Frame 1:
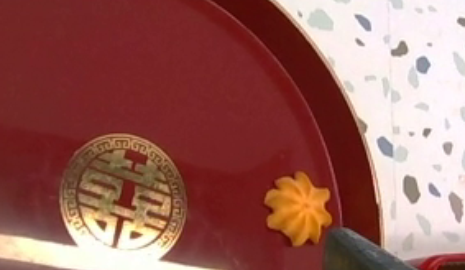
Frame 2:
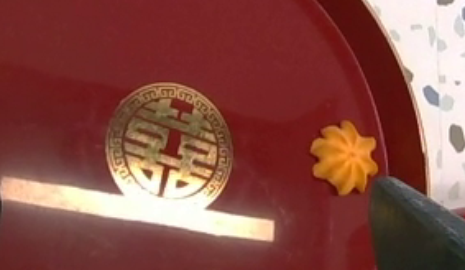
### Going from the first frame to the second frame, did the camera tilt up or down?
Down.

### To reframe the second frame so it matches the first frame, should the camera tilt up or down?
Up.

